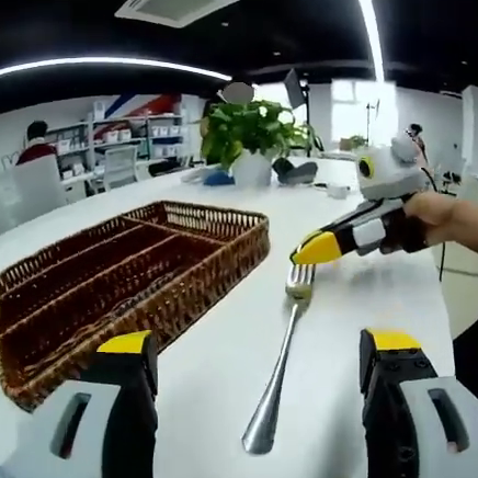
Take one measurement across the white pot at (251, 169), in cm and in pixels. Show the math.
Physical size ≈ 13.1 cm
Edge pixels: (231, 168), (271, 168)
Size in the image = 271 − 231 = 40 px
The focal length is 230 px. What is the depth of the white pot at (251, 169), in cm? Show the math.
Depth = focal length × physical size / size in the image = 230 × 13.1 / 40 = 75.3 cm
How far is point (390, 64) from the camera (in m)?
2.84
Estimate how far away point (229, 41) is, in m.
2.65
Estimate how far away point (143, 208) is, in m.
0.40
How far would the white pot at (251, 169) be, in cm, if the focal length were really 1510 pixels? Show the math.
Depth = focal length × physical size / size in the image = 1510 × 13.1 / 40 = 494.5 cm
